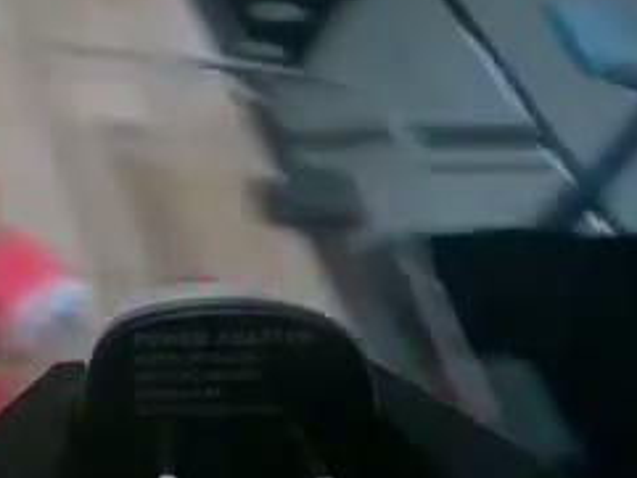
Prompt: distance from camera to the surface at (146,331) in mm?
Response: 81 mm

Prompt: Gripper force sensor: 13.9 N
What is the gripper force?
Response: The gripper force is 13.9 N.

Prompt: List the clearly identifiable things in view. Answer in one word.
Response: Adapter

Prompt: Depth reading at the surface at (191,136) in mm?
Response: 417 mm

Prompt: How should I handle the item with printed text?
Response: Grip it firmly by its sides and avoid pulling on any cord or bending any prongs.

Prompt: Estimate depth: the black plug adapter at (220,439). Use mm.
Response: 81 mm

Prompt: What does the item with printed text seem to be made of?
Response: Dark, hard plastic

